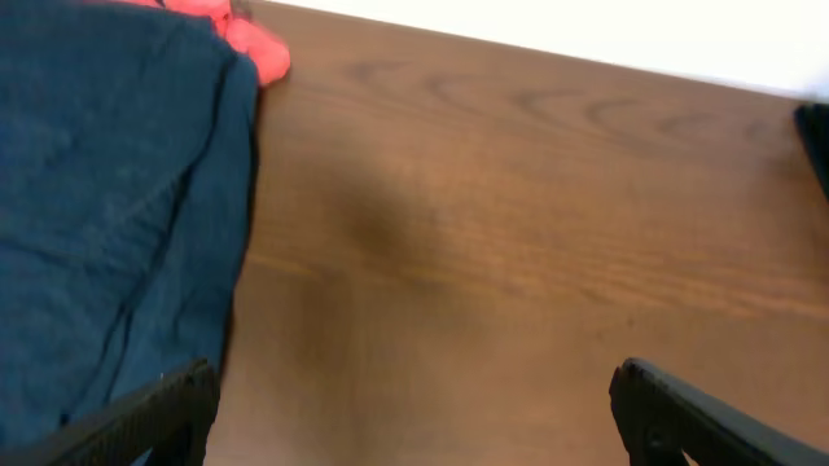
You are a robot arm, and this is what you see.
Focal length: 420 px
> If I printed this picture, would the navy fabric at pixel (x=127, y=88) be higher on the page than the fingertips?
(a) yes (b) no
a
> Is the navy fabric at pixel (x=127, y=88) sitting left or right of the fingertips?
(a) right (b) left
b
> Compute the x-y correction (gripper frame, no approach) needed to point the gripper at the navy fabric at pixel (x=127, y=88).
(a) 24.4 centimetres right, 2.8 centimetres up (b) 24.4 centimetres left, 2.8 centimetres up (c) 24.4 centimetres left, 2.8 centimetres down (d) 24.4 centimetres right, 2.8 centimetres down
b
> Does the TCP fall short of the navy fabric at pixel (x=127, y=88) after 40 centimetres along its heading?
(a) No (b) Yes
a
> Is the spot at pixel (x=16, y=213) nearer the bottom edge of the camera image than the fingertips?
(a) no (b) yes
a
